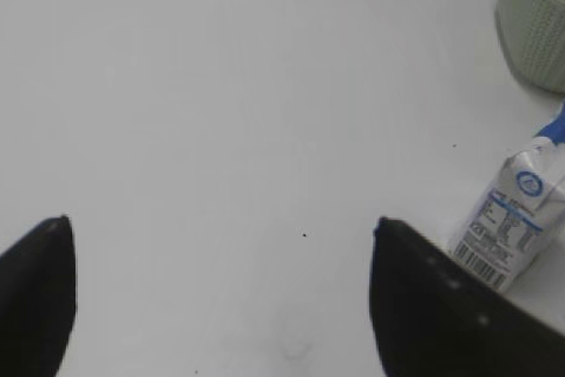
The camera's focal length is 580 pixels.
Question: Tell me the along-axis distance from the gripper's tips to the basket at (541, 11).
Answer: 357mm

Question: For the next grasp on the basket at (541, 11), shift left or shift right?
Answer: Right

